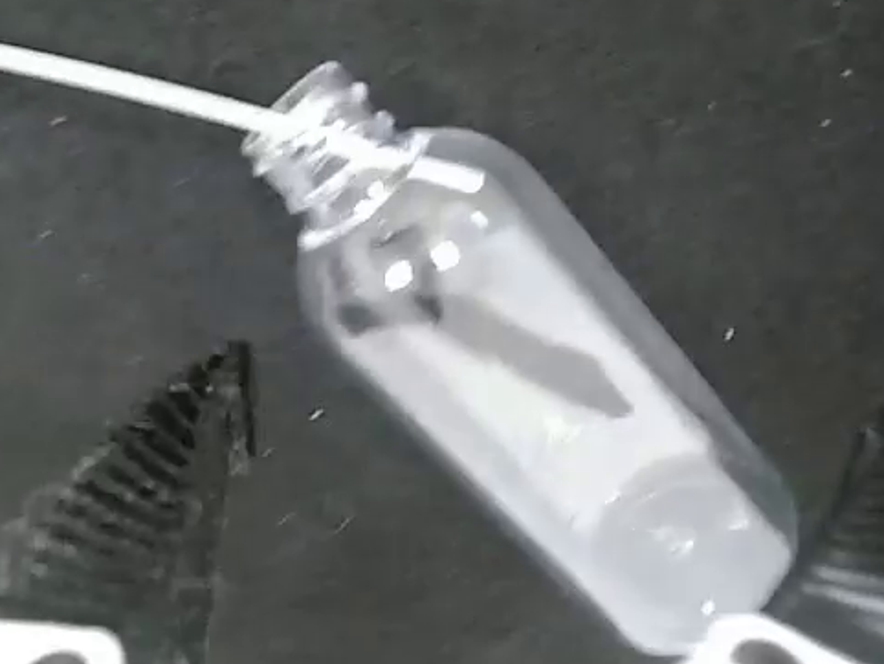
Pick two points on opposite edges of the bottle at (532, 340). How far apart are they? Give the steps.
True size ≈ 5.2 cm
Opposite edges: (426, 440), (611, 268)
Size in pixels = √((611 − 426)² + (440 − 268)²) = 253 px
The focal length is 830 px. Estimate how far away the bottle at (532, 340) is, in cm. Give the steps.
Depth = focal length × true size / size in pixels = 830 × 5.2 / 253 = 17.1 cm
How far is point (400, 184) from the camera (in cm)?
14.5
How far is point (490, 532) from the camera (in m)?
0.183
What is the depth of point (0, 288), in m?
0.162
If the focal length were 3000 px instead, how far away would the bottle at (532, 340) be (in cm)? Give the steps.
Depth = focal length × true size / size in pixels = 3000 × 5.2 / 253 = 61.7 cm
